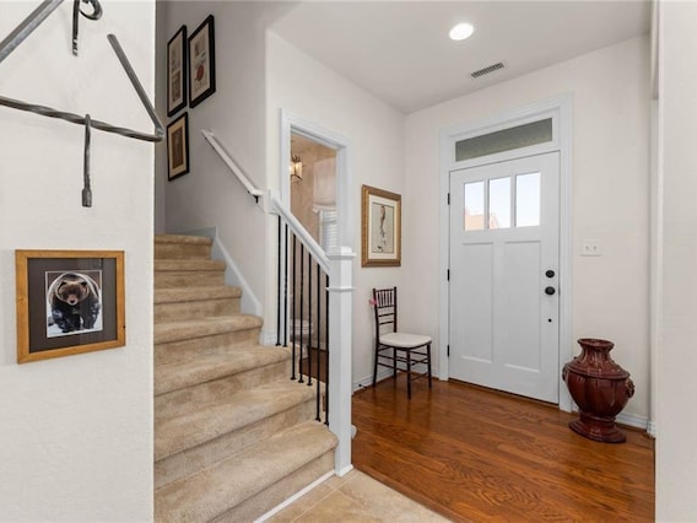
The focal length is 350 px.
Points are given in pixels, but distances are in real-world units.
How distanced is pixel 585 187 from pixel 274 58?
2.56 metres

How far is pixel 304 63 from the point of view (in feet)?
8.99

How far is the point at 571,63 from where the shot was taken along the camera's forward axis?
2810 millimetres

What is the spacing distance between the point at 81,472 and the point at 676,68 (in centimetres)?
188

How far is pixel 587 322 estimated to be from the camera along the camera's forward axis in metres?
2.74

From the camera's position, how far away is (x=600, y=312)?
2.68 meters

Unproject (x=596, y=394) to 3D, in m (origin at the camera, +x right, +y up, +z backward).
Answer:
(1.63, -0.87, -2.32)

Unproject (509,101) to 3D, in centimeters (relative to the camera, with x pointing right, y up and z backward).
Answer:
(142, 142, -311)

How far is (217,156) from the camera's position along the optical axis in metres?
2.92

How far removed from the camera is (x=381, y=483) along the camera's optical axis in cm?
184

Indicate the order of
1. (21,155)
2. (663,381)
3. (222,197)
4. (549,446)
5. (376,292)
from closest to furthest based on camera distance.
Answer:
(21,155), (663,381), (549,446), (222,197), (376,292)

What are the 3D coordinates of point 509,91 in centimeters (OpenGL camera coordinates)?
(142, 150, -311)

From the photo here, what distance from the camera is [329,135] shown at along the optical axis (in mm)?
2917

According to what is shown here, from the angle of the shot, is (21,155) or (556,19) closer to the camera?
(21,155)

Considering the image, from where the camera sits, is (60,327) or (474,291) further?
(474,291)

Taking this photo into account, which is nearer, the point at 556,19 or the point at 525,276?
the point at 556,19

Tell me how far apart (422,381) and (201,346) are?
2.25 metres

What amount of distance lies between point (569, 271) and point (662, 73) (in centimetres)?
209

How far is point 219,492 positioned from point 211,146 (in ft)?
8.28

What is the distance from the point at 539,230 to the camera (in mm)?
2966

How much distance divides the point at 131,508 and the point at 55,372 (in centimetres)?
47

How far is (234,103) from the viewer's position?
273 centimetres

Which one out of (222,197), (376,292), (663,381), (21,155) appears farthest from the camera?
(376,292)
